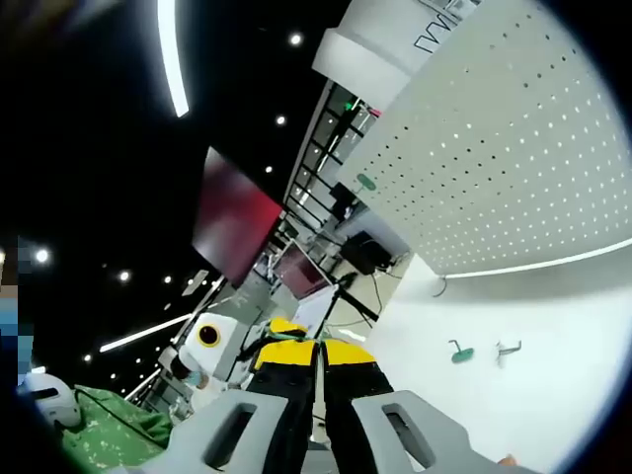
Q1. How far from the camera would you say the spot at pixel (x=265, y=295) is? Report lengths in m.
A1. 5.88 m

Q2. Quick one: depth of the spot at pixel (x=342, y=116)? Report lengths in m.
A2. 3.41 m

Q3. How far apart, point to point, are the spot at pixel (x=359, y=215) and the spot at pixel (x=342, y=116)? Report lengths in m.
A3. 2.30 m

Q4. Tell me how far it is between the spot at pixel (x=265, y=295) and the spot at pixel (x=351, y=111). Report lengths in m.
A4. 5.23 m

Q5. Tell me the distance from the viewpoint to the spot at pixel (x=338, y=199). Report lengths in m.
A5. 2.96 m

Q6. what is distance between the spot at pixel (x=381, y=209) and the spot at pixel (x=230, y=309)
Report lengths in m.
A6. 6.18 m

